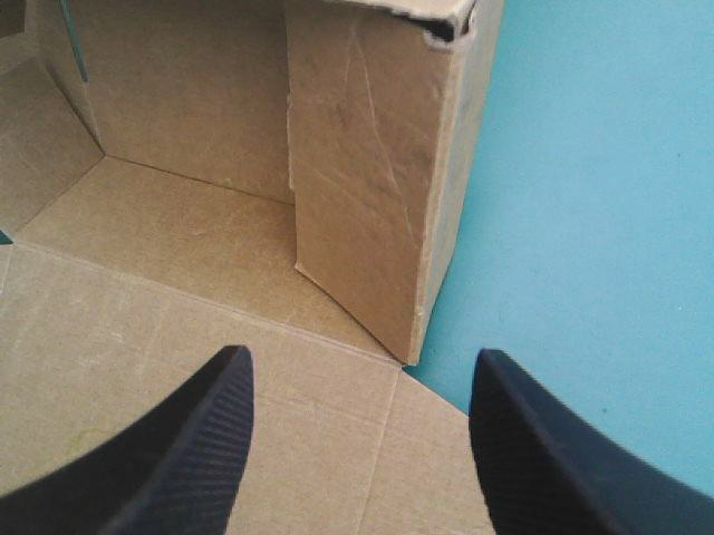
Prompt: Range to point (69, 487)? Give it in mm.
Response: Maybe 68 millimeters.

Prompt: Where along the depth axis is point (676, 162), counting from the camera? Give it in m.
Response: That's 0.357 meters.

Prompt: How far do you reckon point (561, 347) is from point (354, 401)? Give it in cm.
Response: 12.9 centimeters

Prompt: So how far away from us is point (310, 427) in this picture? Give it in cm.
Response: I'd estimate 33.6 centimeters.

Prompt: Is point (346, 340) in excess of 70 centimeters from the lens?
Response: No

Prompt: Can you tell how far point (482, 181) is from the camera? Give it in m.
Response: That's 0.375 meters.

